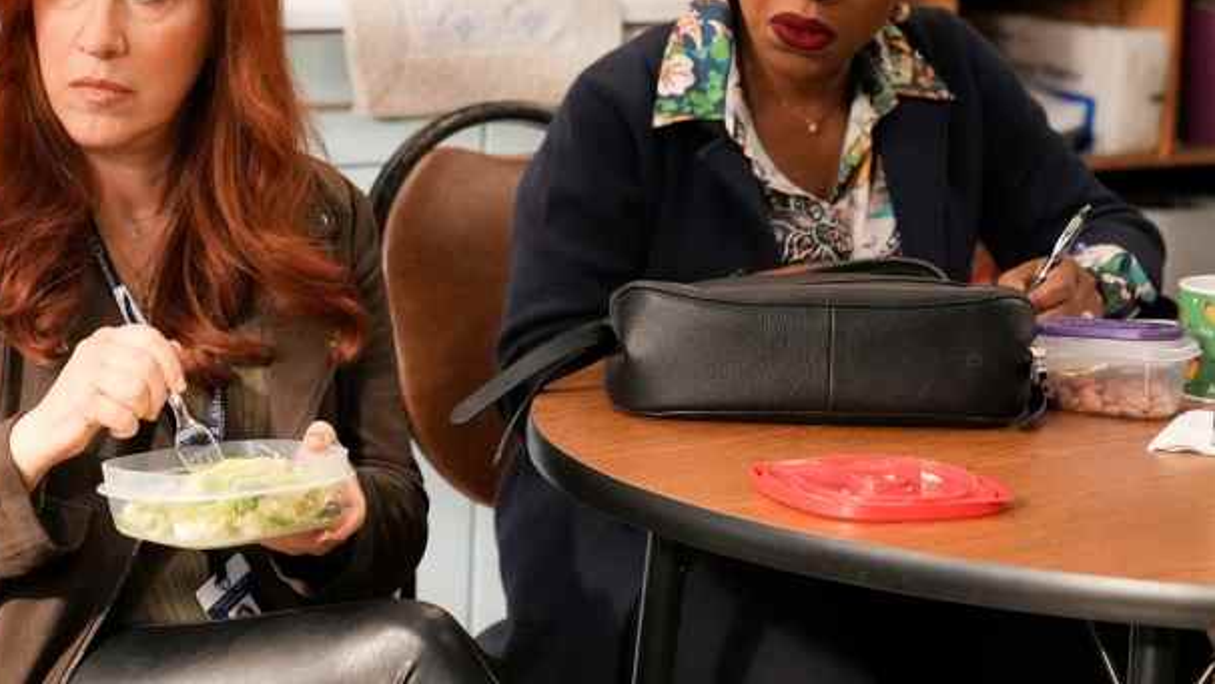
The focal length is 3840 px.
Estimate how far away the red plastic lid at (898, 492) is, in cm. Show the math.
Edges: (757, 490), (1009, 490)
Real size ≈ 16.1 cm
Apparent size = 1009 − 757 = 252 px
Depth = focal length × real size ÷ apparent size = 3840 × 16.1 ÷ 252 = 245.3 cm
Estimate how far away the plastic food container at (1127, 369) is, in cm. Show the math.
Edges: (1036, 361), (1197, 365)
Real size ≈ 12.1 cm
Apparent size = √((1197 − 1036)² + (365 − 361)²) = 161 px
Depth = focal length × real size ÷ apparent size = 3840 × 12.1 ÷ 161 = 288.6 cm
